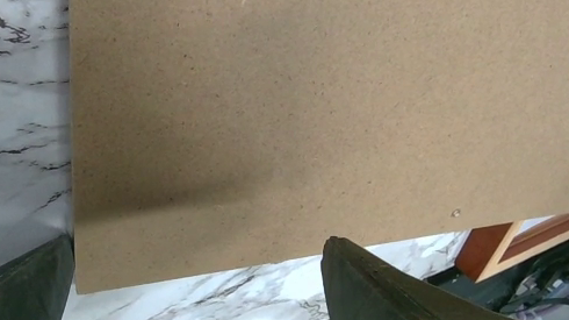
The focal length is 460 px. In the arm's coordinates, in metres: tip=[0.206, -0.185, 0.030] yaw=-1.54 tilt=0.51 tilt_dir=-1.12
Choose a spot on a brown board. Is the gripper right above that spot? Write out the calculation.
Brown board: pixel (296, 76)
Going straight down, the gripper lands at: (180, 221)
Gap right in the picture: about 0.040 m
Gap up in the picture: about 0.047 m
Picture right, in the arm's axes = (cos(yaw), sin(yaw)) = (cos(-1.54), sin(-1.54)) = (0.031, -1.000)
Picture up, in the arm's axes = (-sin(yaw), cos(yaw)) = (1.000, 0.031)
Move = gap right * picture right + gap up * picture up = 0.040 * (0.031, -1.000) + 0.047 * (1.000, 0.031) = (0.048, -0.039) m
Target = tip + move = (0.206, -0.185) + (0.048, -0.039) = (0.254, -0.224) m
Distance to move = sqrt(0.048^2 + (-0.039)^2) = 0.062 m
Lined up (within 0.02 m)? 0.062 >= 0.02, so no
